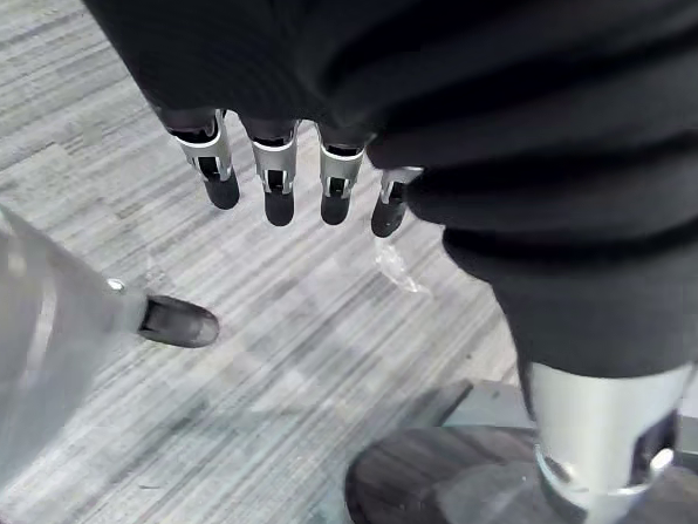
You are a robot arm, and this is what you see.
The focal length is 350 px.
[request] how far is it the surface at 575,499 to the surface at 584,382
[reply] 10.0 cm
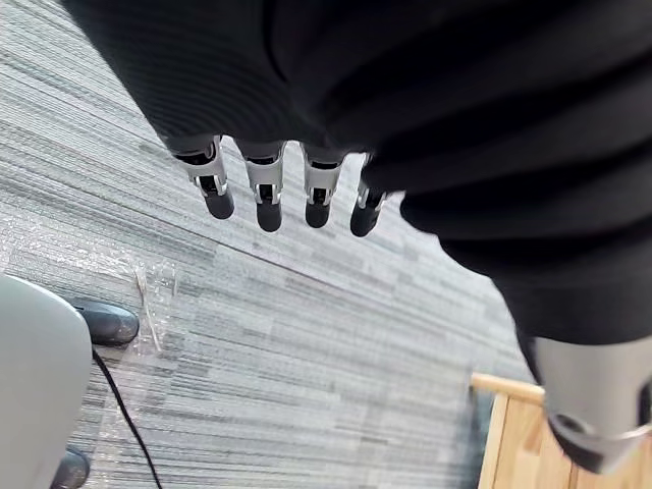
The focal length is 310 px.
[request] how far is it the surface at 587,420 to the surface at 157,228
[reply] 61.8 cm
